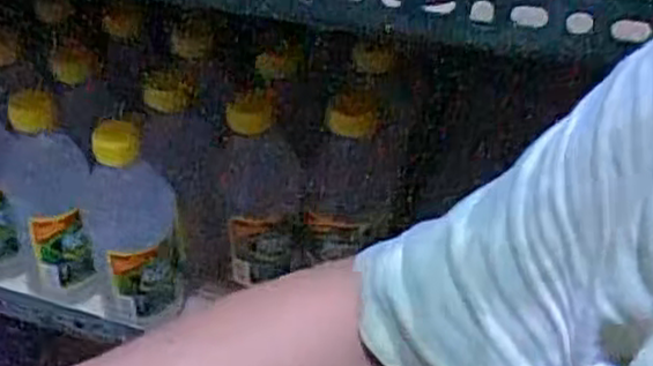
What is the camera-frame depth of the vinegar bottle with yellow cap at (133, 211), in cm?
60.4
